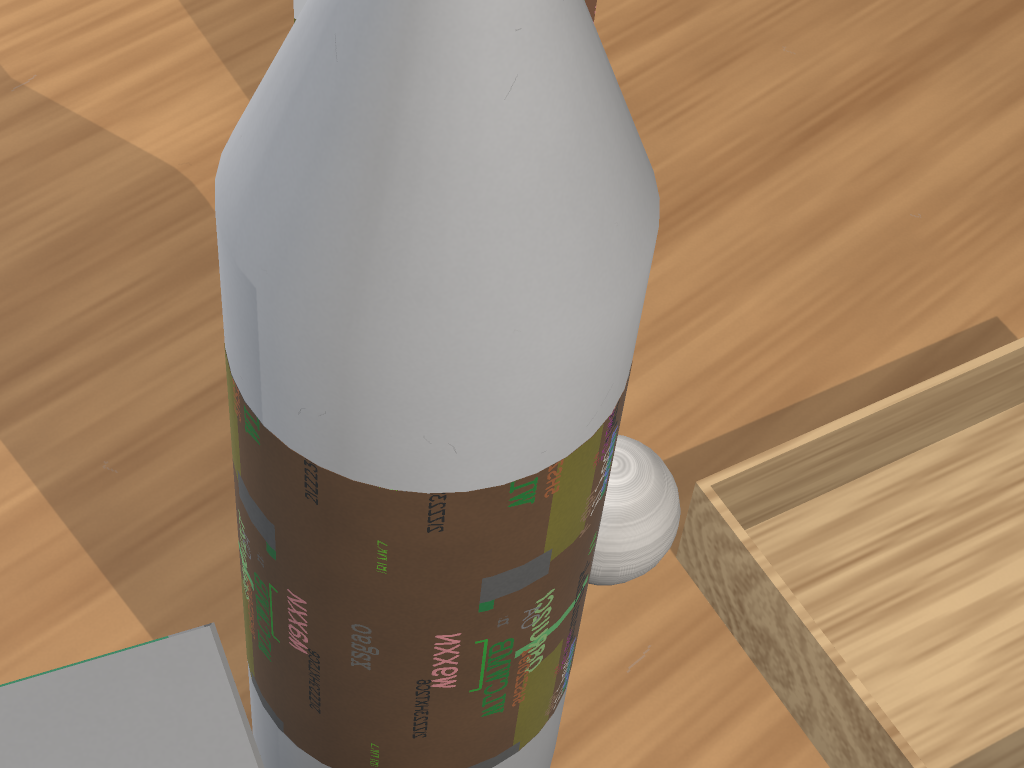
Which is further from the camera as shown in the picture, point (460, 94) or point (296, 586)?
point (296, 586)

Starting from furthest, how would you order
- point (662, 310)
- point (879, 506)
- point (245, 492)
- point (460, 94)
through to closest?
point (662, 310), point (879, 506), point (245, 492), point (460, 94)

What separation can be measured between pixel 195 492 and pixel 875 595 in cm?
18.6

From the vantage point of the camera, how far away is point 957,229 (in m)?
0.577

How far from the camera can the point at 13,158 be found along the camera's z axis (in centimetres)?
56.5

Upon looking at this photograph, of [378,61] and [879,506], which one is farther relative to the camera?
[879,506]

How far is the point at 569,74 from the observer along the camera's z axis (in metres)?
0.272

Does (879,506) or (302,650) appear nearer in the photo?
(302,650)

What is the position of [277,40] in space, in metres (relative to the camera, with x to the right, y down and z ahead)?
(-0.080, -0.116, 0.610)

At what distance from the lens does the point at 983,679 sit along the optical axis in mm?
468

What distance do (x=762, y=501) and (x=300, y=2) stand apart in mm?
194

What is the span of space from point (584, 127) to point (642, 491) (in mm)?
191

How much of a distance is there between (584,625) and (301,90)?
23.1 cm

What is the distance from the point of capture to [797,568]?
0.486 m

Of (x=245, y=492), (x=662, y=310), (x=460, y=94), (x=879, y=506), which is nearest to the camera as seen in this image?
(x=460, y=94)

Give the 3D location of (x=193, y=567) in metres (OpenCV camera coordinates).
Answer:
(-0.084, 0.048, 0.475)

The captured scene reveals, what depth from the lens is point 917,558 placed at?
49.1 cm

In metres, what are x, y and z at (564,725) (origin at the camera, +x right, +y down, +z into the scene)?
(0.013, 0.086, 0.453)

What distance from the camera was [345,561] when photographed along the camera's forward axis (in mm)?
332

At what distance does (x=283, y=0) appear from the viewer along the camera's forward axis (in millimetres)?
624

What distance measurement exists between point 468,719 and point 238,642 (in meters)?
0.104

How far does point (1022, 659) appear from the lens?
0.473 m

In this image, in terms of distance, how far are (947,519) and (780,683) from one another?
77 mm
